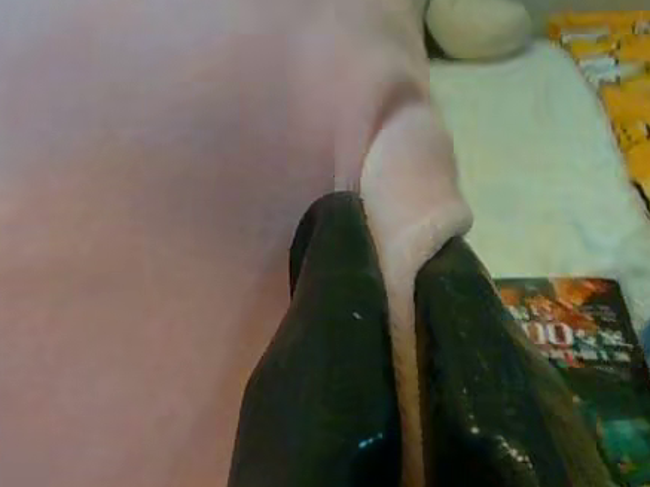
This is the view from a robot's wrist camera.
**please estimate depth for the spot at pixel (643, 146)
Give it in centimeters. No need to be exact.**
I'd estimate 72 cm.

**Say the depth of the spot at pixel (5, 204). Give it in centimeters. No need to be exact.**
10 cm from the camera.

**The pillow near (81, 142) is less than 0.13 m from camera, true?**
Yes.

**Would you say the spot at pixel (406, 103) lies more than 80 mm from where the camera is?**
Yes.

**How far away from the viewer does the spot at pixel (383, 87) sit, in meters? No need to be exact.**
Somewhere near 0.11 m.

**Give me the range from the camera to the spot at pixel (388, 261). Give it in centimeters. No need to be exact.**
Maybe 8 cm.

